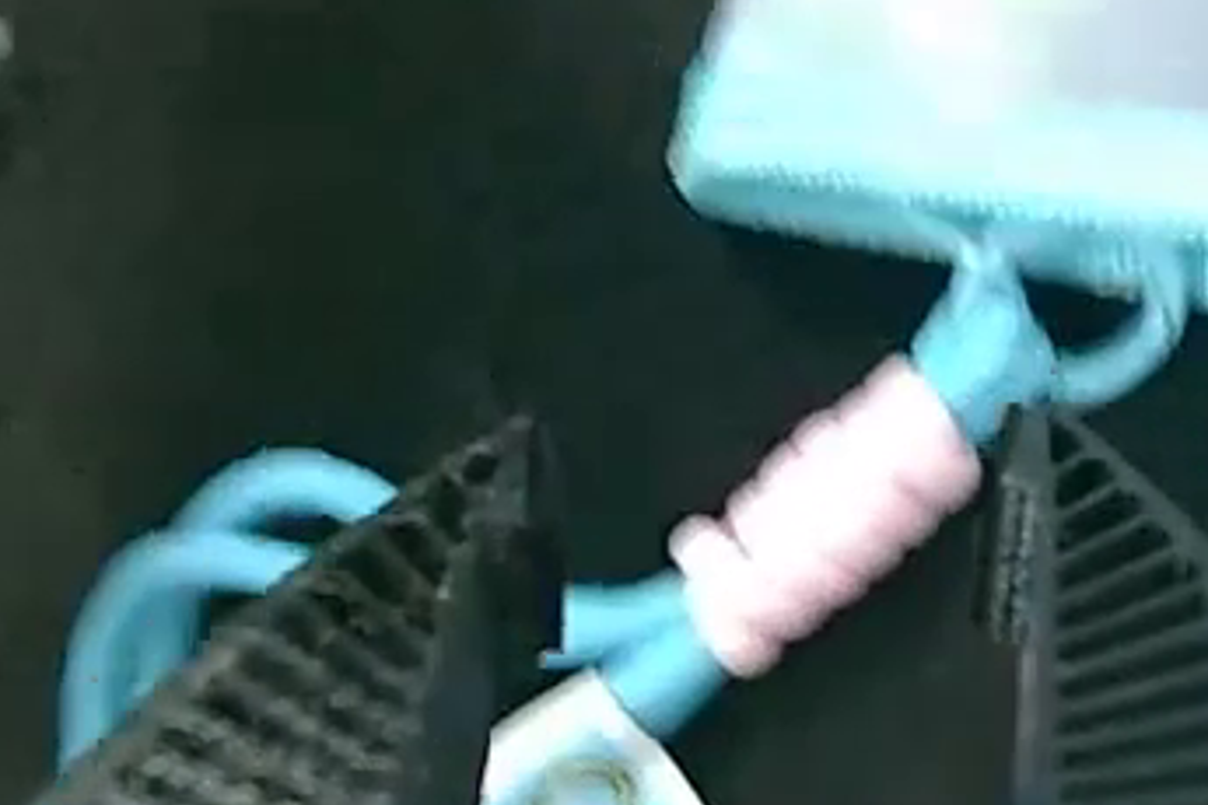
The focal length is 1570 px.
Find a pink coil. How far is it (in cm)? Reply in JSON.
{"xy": [866, 481], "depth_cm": 15.7}
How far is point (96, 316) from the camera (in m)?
0.211
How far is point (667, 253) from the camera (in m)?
0.189
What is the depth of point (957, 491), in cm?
15.9
